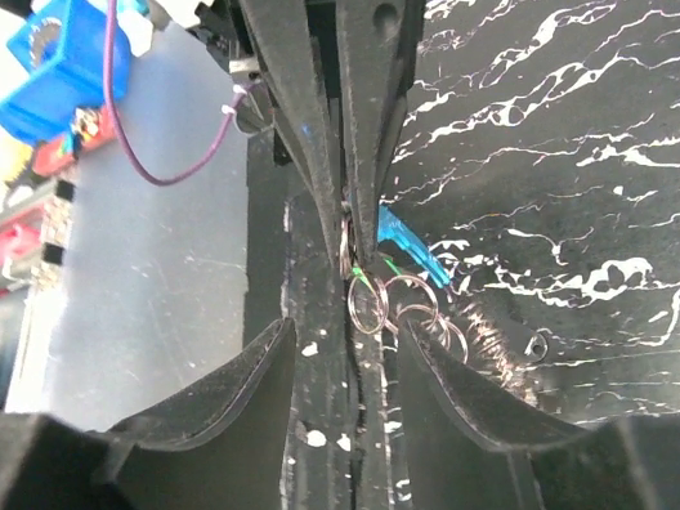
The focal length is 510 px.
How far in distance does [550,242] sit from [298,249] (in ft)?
0.78

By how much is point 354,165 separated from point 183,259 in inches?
18.73

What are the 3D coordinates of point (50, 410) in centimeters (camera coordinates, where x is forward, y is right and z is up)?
(66.8, -38.3, -20.6)

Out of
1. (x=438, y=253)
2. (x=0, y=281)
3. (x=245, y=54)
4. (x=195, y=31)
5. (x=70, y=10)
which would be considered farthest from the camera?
(x=0, y=281)

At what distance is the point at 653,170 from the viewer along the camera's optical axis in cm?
33.7

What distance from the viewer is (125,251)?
67.5 centimetres

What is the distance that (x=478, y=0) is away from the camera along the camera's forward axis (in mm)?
464

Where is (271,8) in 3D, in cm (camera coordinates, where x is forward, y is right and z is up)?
(14.6, -2.0, 7.1)

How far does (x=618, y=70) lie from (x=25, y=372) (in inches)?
32.22

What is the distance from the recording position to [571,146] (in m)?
0.37

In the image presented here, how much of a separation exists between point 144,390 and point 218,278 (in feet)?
0.51

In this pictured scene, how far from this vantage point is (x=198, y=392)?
8.9 centimetres

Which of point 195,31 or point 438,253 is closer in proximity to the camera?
point 438,253

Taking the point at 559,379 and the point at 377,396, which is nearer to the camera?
the point at 559,379

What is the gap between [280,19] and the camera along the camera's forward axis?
148 mm

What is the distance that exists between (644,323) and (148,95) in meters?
0.72

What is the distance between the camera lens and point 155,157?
2.298ft

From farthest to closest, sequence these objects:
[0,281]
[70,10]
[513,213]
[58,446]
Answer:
[0,281] > [70,10] > [513,213] > [58,446]

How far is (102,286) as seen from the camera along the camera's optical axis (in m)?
0.68

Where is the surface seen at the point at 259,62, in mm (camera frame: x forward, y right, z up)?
(160, -25, 60)

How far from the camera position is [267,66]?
0.15 metres

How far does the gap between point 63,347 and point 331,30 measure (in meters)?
0.67

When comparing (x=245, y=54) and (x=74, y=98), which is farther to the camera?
(x=74, y=98)
